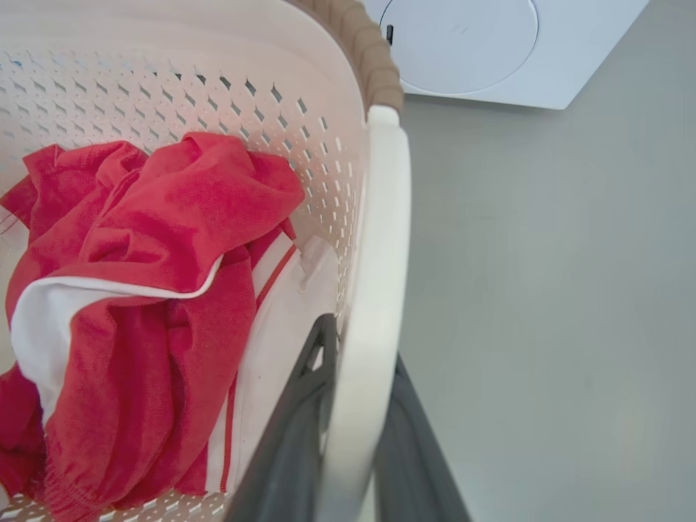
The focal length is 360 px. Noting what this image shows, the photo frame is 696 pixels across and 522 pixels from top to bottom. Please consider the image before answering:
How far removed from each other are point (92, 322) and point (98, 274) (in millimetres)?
19

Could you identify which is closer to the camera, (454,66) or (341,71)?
(341,71)

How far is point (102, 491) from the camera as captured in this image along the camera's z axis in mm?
135

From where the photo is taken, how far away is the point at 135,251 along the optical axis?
0.488 feet

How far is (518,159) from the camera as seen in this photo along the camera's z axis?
26.7cm

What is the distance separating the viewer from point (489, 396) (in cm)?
22.1

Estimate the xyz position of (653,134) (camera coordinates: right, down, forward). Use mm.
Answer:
(226, -94, 267)

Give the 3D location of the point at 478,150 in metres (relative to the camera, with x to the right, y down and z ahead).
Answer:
(0.096, -0.081, 0.270)

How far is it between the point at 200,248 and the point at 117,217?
3.8cm

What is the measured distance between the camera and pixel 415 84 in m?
0.258

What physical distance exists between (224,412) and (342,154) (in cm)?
13.8

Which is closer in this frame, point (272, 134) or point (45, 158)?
point (272, 134)

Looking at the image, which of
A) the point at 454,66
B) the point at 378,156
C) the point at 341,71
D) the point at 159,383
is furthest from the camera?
the point at 454,66

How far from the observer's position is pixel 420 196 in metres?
0.261

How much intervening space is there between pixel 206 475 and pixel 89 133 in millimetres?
202

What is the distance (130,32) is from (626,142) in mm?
316

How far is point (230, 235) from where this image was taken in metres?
0.160

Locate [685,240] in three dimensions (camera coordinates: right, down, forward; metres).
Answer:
(0.231, -0.014, 0.242)

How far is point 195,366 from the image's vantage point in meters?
0.160

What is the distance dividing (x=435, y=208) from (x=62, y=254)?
0.232 m

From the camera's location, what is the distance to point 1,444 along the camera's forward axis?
148 millimetres

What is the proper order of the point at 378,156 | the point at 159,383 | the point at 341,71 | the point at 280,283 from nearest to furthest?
the point at 378,156 → the point at 341,71 → the point at 159,383 → the point at 280,283

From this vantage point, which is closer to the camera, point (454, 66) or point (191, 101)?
point (191, 101)
